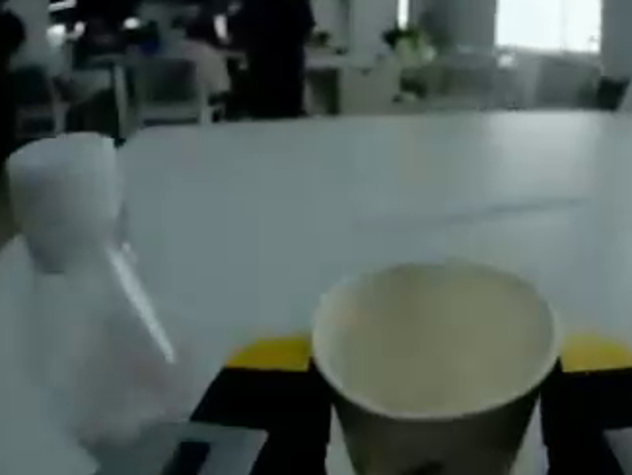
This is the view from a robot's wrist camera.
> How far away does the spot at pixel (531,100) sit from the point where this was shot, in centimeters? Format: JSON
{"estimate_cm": 217.1}
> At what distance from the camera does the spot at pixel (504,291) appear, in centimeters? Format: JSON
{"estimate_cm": 11.5}
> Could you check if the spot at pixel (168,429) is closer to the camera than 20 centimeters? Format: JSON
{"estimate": true}
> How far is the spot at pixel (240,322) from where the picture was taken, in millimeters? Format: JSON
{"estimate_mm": 310}
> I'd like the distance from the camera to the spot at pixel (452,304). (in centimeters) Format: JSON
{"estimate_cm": 12.4}
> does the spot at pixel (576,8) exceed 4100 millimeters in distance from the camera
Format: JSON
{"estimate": false}
